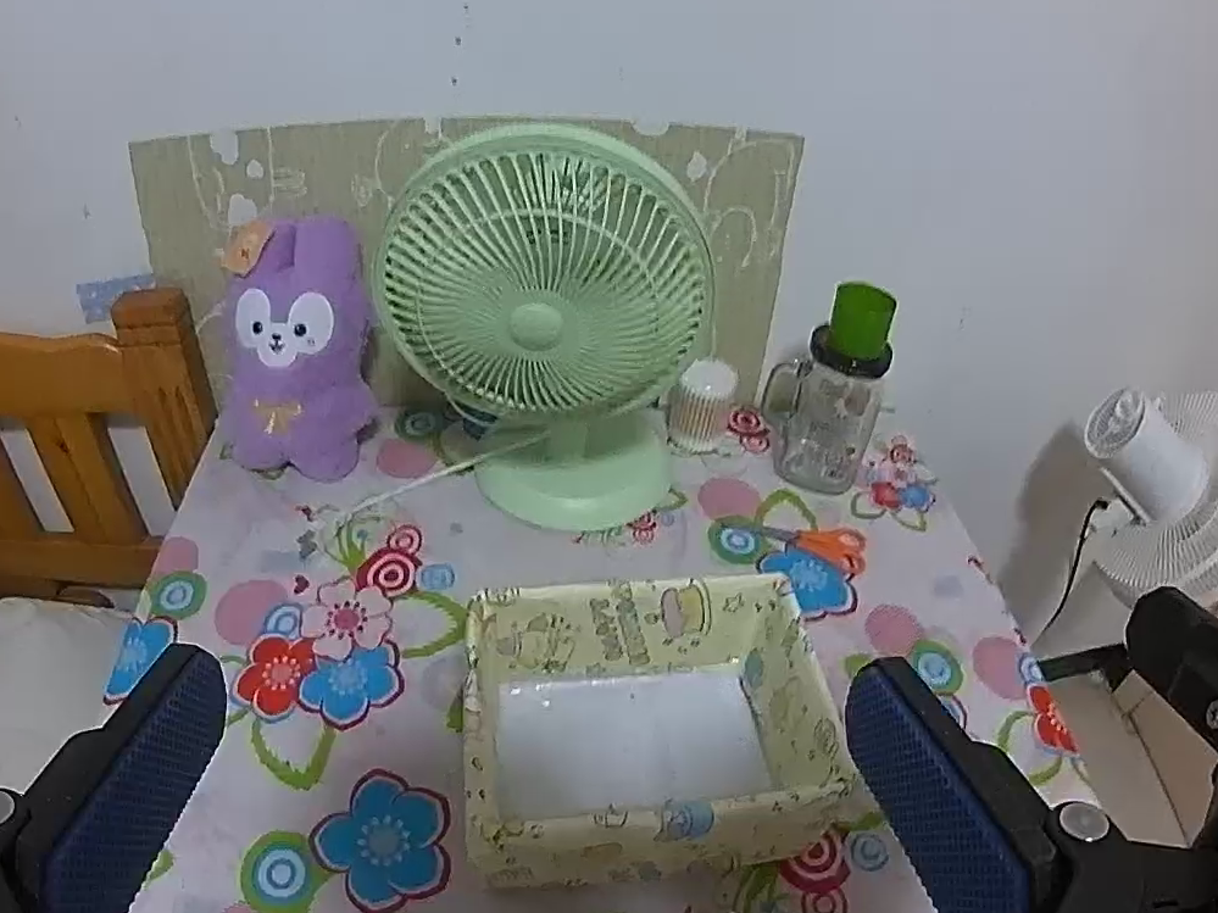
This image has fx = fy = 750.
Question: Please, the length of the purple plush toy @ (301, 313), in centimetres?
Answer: 21.5 cm.

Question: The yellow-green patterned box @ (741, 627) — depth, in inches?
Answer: 17.9 in.

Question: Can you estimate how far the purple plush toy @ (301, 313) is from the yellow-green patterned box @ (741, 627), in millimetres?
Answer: 416 mm.

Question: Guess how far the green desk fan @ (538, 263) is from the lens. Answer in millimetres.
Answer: 419 mm.

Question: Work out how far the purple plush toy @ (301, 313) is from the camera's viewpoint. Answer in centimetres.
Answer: 59.2 cm.

